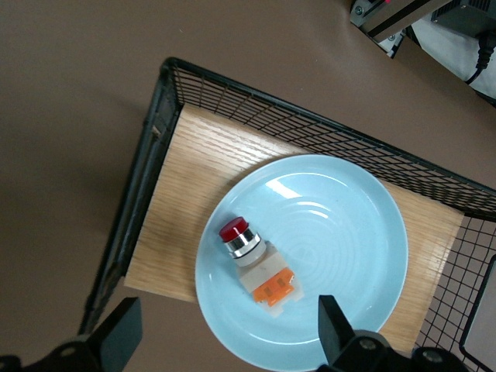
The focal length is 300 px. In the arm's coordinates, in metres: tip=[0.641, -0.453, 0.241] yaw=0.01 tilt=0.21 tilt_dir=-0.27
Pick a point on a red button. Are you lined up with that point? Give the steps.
Red button: pixel (235, 228)
Spot straight below the gripper: (218, 253)
Error right in the picture ≈ 0.012 m
Error up in the picture ≈ 0.025 m
Picture right, in the arm's axes = (cos(yaw), sin(yaw)) = (cos(0.01), sin(0.01)) = (1.000, 0.010)
Picture up, in the arm's axes = (-sin(yaw), cos(yaw)) = (-0.010, 1.000)
Move = error right × picture right + error up × picture up = 0.012 × (1.000, 0.010) + 0.025 × (-0.010, 1.000) = (0.012, 0.025) m
New position = tip + move = (0.641, -0.453) + (0.012, 0.025) = (0.653, -0.428) m
Length of the move = √(0.012² + 0.025²) = 0.028 m
Lined up (within 0.02 m)? 0.028 ≥ 0.02, so no
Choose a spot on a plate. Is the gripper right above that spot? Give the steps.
Plate: pixel (331, 218)
Spot straight below the gripper: (218, 253)
Error right in the picture ≈ 0.101 m
Error up in the picture ≈ 0.020 m
Picture right, in the arm's axes = (cos(yaw), sin(yaw)) = (cos(0.01), sin(0.01)) = (1.000, 0.010)
Picture up, in the arm's axes = (-sin(yaw), cos(yaw)) = (-0.010, 1.000)
Move = error right × picture right + error up × picture up = 0.101 × (1.000, 0.010) + 0.020 × (-0.010, 1.000) = (0.101, 0.021) m
New position = tip + move = (0.641, -0.453) + (0.101, 0.021) = (0.742, -0.432) m
Length of the move = √(0.101² + 0.021²) = 0.103 m
Lined up (within 0.02 m)? 0.103 ≥ 0.02, so no
